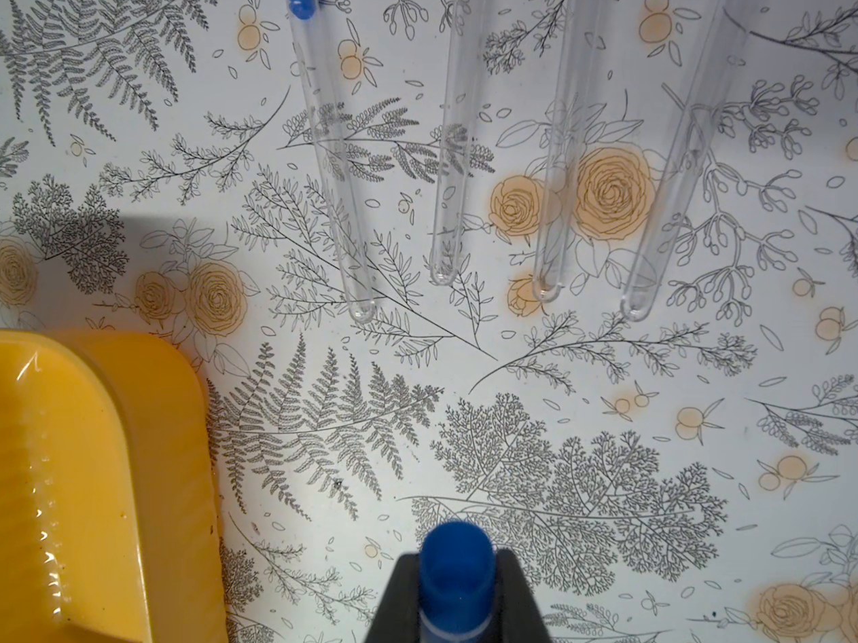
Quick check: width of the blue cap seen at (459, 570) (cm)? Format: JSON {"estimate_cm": 1.3}
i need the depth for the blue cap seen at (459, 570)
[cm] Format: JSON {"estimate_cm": 8.2}
